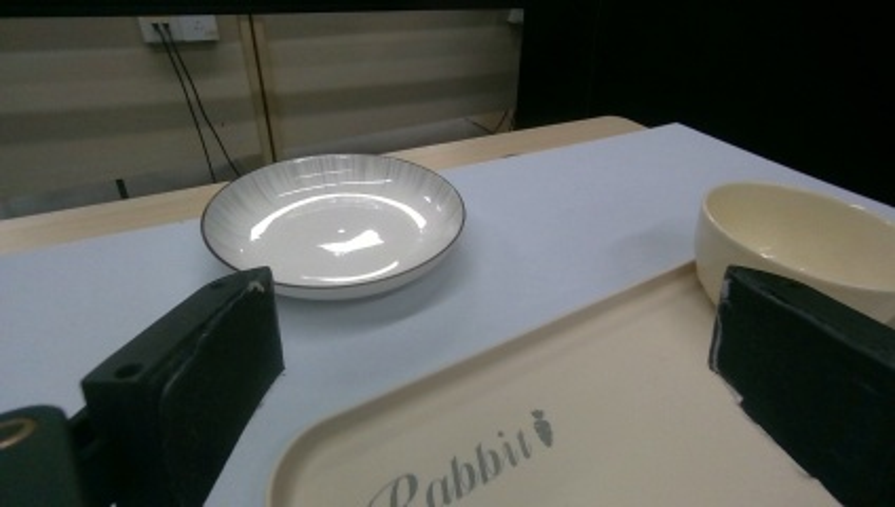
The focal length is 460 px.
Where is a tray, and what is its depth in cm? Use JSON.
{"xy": [587, 417], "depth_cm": 23.2}
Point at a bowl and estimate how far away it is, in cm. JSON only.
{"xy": [777, 229], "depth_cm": 32.3}
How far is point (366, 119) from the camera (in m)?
1.561
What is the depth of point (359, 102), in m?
1.522
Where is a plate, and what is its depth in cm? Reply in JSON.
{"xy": [349, 220], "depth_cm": 36.1}
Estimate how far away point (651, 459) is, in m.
0.215
